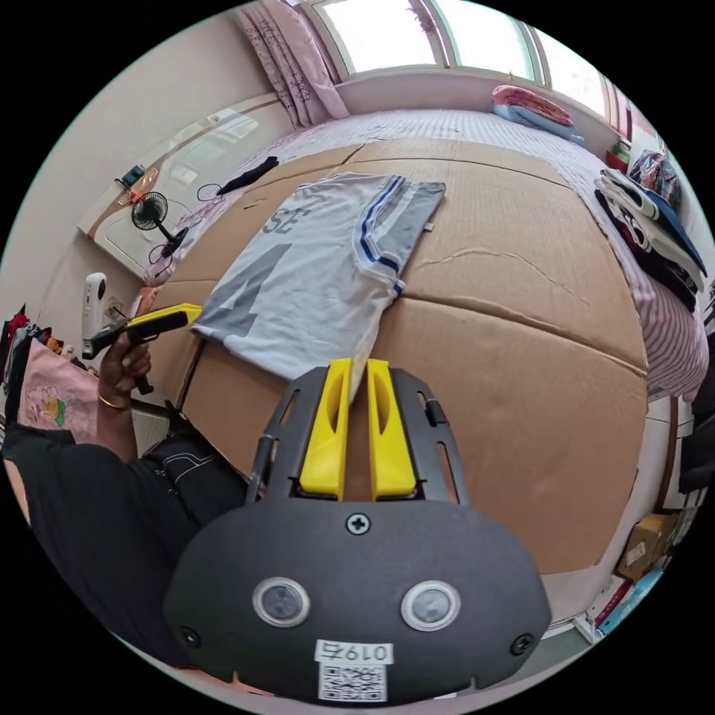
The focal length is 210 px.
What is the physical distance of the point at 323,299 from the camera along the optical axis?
38.6 cm

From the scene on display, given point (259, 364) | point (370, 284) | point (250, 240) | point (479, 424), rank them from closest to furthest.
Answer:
point (479, 424) → point (370, 284) → point (259, 364) → point (250, 240)

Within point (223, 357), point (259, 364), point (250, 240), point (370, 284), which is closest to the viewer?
point (370, 284)

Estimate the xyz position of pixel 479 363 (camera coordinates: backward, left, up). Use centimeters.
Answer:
(-28.1, -18.3, 0.0)

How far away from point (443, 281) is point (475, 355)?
0.15m

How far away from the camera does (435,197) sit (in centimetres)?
42.0

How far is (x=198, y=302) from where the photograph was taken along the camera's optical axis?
1.869ft

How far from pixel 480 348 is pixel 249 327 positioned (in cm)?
45.8

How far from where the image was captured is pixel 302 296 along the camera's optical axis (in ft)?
1.34

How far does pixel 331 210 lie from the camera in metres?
0.50

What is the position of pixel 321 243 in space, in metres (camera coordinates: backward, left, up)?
(-0.451, 0.085, 0.286)

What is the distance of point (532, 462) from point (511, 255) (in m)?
0.39

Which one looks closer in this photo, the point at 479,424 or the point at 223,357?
the point at 479,424

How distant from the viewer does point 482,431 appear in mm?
251

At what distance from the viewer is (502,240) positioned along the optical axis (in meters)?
0.34

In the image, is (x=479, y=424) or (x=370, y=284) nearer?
(x=479, y=424)

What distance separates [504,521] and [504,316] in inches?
12.33

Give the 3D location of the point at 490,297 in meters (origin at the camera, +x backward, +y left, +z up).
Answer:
(-0.309, -0.231, 0.114)

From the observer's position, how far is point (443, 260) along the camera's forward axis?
14.25 inches

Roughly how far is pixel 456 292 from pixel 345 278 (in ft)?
0.67

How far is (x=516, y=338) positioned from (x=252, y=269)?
24.68 inches

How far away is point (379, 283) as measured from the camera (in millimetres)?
305

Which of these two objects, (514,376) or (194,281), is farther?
(194,281)
